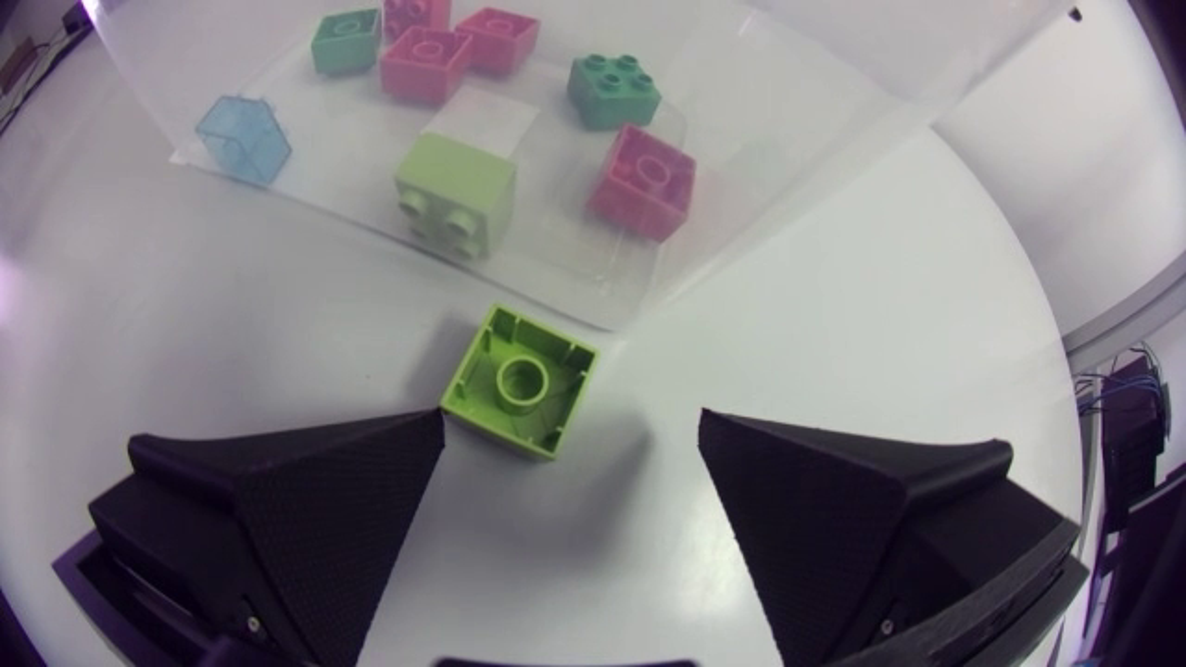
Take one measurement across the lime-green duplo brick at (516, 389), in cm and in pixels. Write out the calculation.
Real size ≈ 3.3 cm
Opposite edges: (495, 435), (546, 326)
Apparent size = √((546 - 495)² + (435 - 326)²) = 120 px
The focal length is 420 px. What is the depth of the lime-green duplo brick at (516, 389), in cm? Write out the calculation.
Distance = focal length × real size / apparent size = 420 × 3.3 / 120 = 11.6 cm
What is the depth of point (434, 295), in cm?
13.2
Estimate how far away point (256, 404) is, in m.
0.103
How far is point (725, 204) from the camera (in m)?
0.072
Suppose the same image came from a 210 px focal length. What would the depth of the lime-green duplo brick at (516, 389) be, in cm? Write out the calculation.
Distance = focal length × real size / apparent size = 210 × 3.3 / 120 = 5.8 cm
